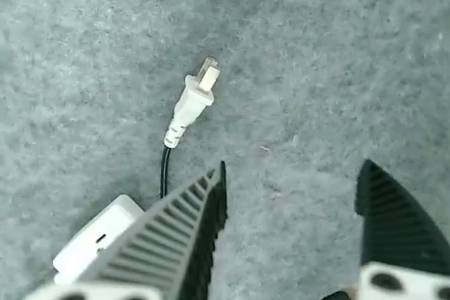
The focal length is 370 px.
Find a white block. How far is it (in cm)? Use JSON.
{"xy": [92, 240], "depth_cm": 20.1}
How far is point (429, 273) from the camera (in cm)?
7.6
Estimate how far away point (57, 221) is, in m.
0.218
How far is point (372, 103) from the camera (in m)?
0.226
